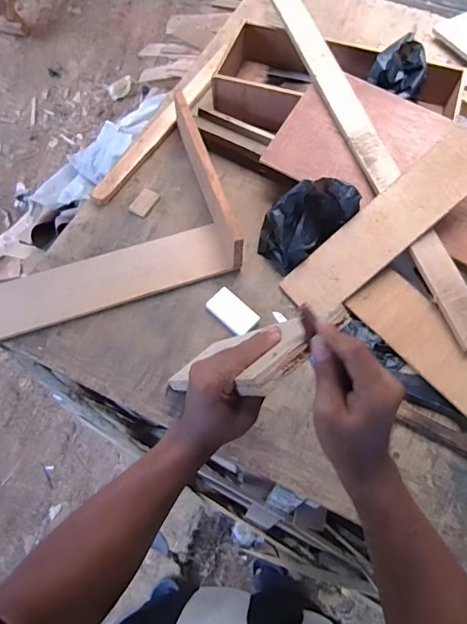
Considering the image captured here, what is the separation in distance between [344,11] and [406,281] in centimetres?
93.2

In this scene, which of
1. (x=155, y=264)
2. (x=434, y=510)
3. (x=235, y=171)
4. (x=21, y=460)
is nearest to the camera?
(x=434, y=510)

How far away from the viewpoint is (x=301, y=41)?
3.151 feet

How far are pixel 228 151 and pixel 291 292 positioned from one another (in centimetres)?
39.8

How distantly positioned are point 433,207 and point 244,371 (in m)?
0.580

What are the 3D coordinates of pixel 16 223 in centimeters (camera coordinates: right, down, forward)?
(-104.0, -42.5, 204.9)

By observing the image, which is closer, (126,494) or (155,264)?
(126,494)

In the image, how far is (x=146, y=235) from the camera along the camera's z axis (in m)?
0.937

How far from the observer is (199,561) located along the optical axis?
4.604ft

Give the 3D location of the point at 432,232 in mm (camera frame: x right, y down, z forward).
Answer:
(378, -150, 812)

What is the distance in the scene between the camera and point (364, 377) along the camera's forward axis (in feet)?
1.169

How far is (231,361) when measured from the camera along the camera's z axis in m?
0.432

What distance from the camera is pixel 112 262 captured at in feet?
2.966

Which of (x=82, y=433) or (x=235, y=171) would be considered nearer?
(x=235, y=171)

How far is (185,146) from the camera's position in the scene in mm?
1029

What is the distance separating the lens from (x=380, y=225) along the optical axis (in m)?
0.825

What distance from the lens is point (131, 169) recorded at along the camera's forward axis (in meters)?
0.998

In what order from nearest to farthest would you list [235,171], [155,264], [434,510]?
1. [434,510]
2. [155,264]
3. [235,171]

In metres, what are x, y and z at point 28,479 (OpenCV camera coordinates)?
(-0.758, 0.617, 1.584)

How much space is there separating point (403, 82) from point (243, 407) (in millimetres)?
869

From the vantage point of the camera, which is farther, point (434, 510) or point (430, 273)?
point (430, 273)

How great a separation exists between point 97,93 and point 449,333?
2.306 m

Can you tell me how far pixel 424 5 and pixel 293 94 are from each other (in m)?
0.630
